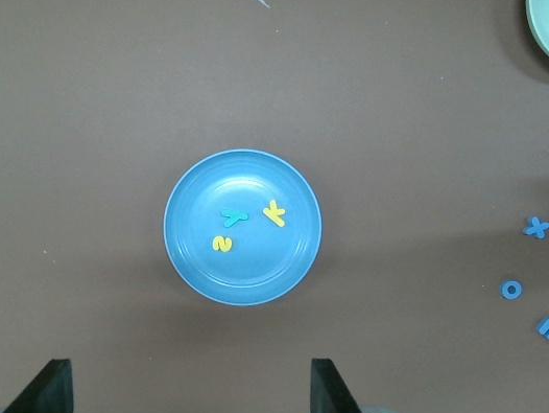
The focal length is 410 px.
Operator: How far forward, along the gripper's axis, is the blue plate at (241,215) from the tips of the jaws, in millimeters?
Robot: 362
Operator: Up-down offset from the TCP line to the blue plate at (241,215), per the wrist camera, in millimeters? Count down as positive.
Robot: -29
Operator: Where is the blue plate at (241,215) left-right relative to the gripper fingers, and how far, in millimeters? Count right as positive.
Robot: 40
